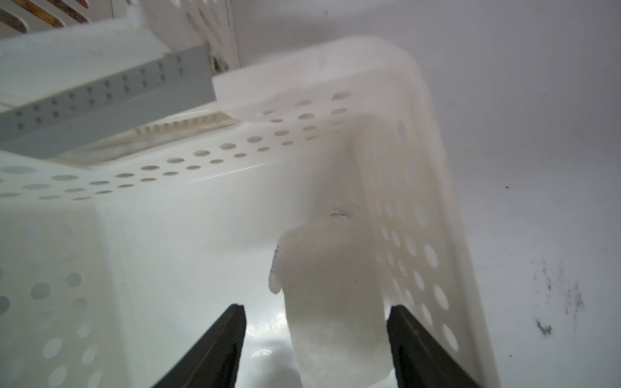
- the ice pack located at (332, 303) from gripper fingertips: 1.1 cm
